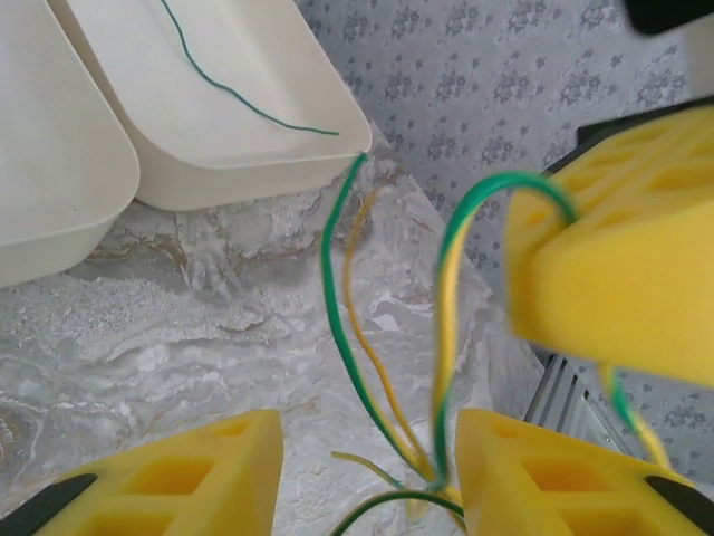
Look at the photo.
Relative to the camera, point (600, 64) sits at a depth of 0.528m.
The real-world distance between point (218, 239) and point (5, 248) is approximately 0.175m.
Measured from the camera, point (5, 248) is 0.204m away.
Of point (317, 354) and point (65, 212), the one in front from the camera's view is point (65, 212).
